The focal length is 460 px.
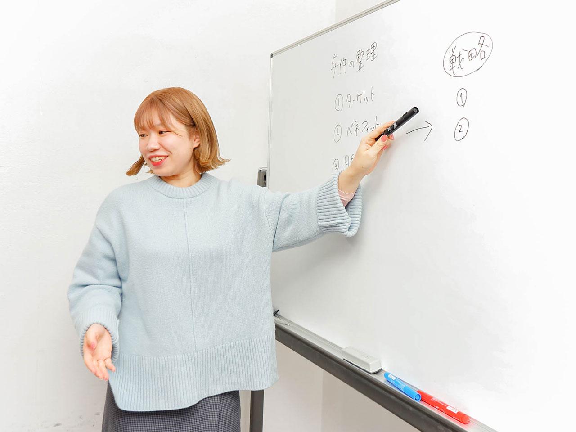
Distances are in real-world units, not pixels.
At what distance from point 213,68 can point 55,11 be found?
49 centimetres

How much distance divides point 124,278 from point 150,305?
0.10 m

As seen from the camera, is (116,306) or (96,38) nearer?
(116,306)

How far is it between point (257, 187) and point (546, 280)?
65 centimetres

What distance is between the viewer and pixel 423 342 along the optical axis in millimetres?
866

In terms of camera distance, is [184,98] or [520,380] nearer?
[520,380]

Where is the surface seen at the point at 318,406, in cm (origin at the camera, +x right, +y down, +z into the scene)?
(12, 74, 179)

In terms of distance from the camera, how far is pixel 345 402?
1638 mm

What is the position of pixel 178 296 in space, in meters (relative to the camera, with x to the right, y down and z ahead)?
(-0.24, 0.18, 1.01)

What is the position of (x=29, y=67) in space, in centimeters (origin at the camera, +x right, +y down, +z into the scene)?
(-75, -43, 133)

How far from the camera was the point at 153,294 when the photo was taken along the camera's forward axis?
100 cm

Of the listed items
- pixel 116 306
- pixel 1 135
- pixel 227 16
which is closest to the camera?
pixel 116 306

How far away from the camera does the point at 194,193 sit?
1.07 meters

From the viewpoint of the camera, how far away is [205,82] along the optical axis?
1.56m

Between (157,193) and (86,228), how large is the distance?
1.70 ft

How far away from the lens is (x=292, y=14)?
1653 mm

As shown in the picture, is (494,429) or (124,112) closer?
(494,429)

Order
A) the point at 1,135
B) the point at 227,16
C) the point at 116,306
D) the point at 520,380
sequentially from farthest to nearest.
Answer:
1. the point at 227,16
2. the point at 1,135
3. the point at 116,306
4. the point at 520,380

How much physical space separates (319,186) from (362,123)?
0.17 m

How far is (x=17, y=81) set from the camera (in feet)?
4.33

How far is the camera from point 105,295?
1.00 metres

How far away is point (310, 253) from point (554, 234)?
633 mm

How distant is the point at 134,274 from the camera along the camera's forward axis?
101 cm
